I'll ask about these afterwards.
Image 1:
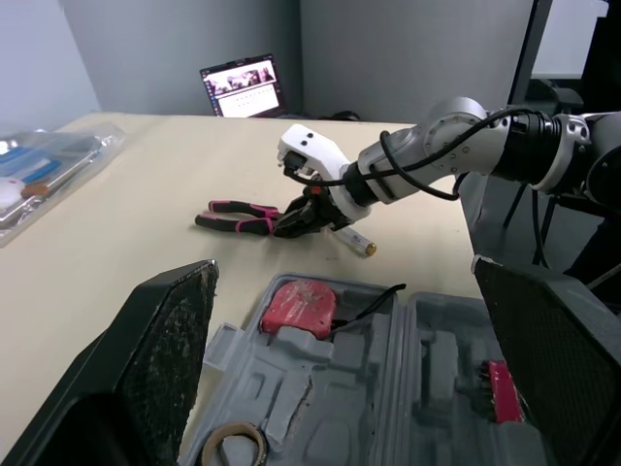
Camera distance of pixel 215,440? 0.243 m
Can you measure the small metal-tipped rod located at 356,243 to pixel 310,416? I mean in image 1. 0.202 m
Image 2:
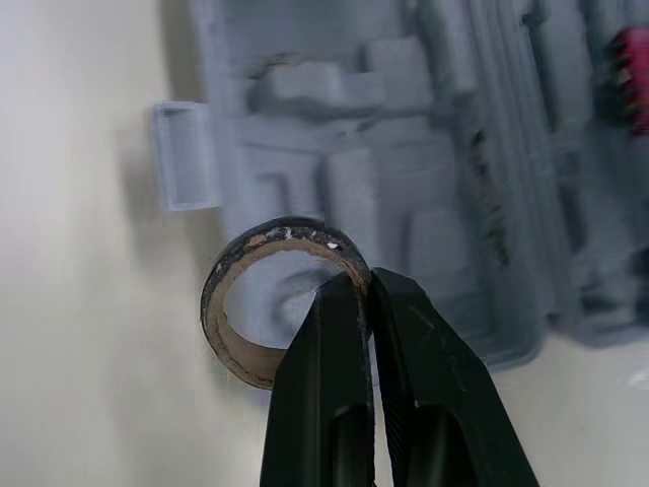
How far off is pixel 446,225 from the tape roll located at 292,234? 0.104 m
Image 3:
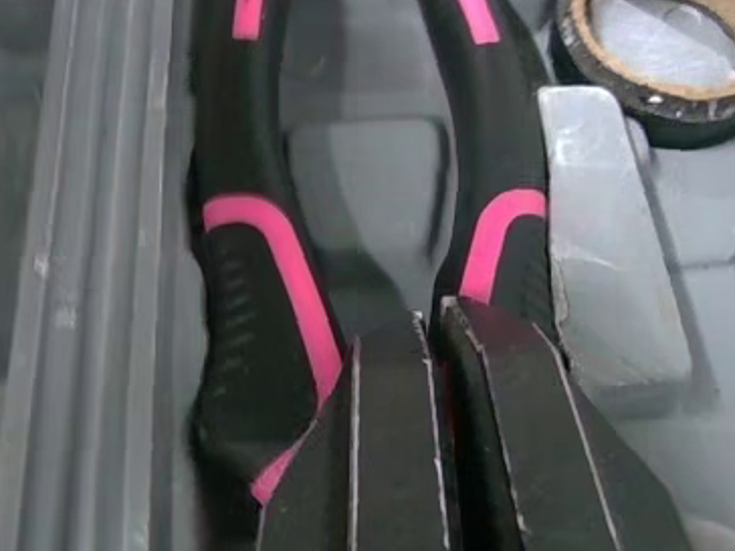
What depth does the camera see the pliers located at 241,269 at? 0.106 m
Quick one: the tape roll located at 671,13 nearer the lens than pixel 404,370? no
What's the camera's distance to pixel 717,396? 0.114 m
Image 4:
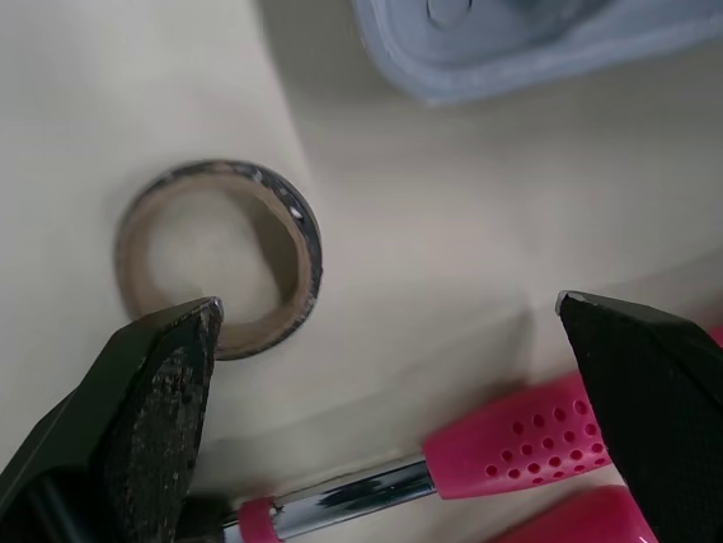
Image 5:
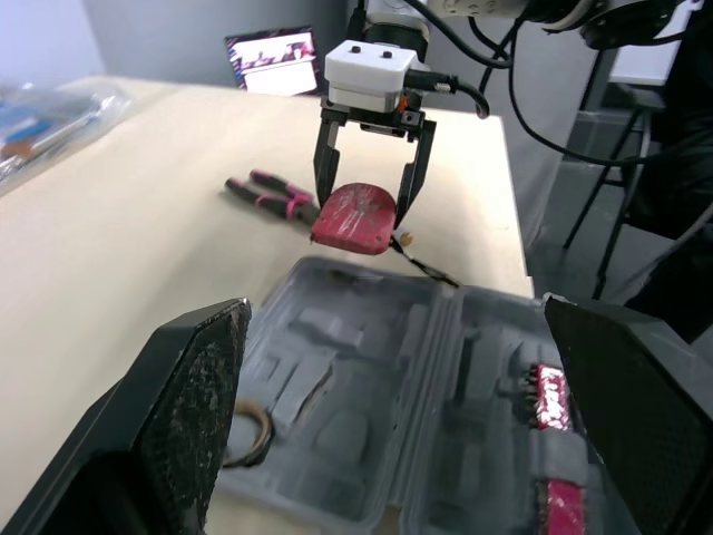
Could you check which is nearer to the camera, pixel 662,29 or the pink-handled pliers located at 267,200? pixel 662,29
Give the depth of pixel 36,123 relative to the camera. 0.580 m
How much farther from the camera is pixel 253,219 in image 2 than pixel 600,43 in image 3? 0.021 m
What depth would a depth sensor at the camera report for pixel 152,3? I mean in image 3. 0.132 m
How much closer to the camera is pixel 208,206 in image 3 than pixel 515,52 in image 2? 0.068 m
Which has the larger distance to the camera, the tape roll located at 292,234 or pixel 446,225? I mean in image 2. pixel 446,225
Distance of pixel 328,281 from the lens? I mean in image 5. 0.344 m
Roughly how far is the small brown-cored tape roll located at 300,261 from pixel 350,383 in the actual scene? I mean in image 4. 0.032 m
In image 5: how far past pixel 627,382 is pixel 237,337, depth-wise 0.023 m
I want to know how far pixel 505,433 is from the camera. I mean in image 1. 0.234 m
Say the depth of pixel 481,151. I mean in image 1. 0.308 m
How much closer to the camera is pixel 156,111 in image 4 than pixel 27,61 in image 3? 0.044 m
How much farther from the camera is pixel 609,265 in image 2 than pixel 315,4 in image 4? 0.090 m
